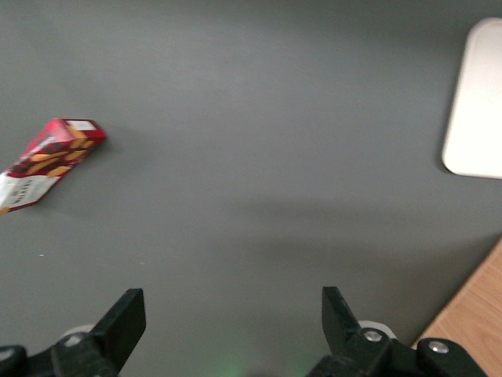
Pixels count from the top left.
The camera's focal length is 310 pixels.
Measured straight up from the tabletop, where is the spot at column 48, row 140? 10.6 cm
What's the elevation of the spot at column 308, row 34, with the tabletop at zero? 0.0 cm
